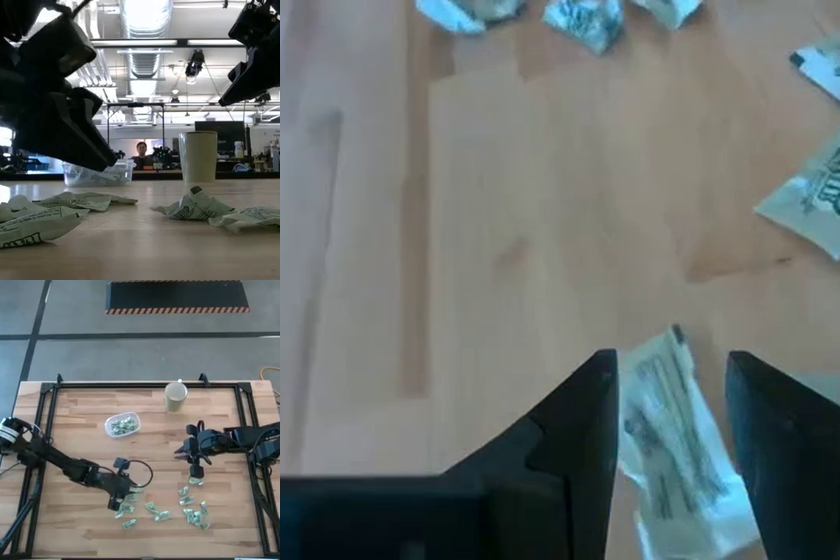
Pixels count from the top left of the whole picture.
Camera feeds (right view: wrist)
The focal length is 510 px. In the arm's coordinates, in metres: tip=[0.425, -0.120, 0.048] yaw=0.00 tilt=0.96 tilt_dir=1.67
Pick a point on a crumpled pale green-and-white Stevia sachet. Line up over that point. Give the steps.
Crumpled pale green-and-white Stevia sachet: at (674, 453)
Going straight down, the gripper lands at: (684, 421)
Gap right in the image ≈ -0.003 m
Gap up in the image ≈ -0.008 m
Image right, in the arm's axes = (cos(yaw), sin(yaw)) = (cos(0.00), sin(0.00)) = (1.000, 0.000)
Image up, in the arm's axes = (-sin(yaw), cos(yaw)) = (0.000, 1.000)
Move = gap right × image right + gap up × image up = -0.003 × (1.000, 0.000) + (-0.008) × (0.000, 1.000) = (-0.003, -0.008) m
New position = tip + move = (0.425, -0.120) + (-0.003, -0.008) = (0.422, -0.128) m
Distance to move = √((-0.003)² + (-0.008)²) = 0.009 m
Already lined up (within 0.02 m)? 0.009 < 0.02, so yes
